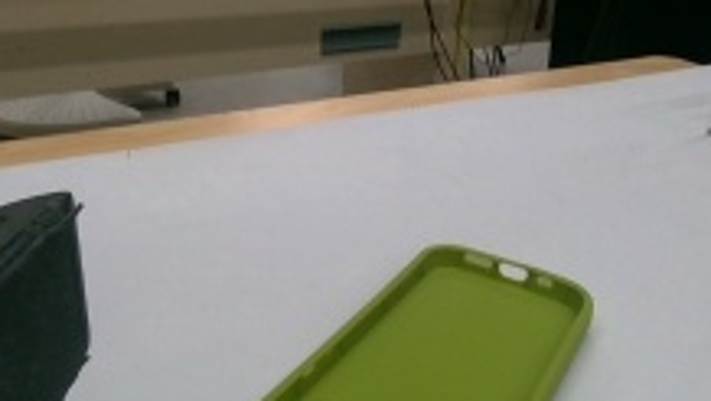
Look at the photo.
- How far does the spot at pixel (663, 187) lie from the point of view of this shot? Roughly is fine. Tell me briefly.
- I'd estimate 421 mm.
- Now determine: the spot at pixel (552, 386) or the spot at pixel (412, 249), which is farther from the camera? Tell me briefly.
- The spot at pixel (412, 249).
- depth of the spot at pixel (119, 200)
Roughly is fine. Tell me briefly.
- 377 mm, roughly.
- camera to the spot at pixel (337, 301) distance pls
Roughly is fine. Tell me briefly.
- That's 303 mm.
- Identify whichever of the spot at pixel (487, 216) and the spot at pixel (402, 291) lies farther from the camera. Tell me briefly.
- The spot at pixel (487, 216) lies farther out.
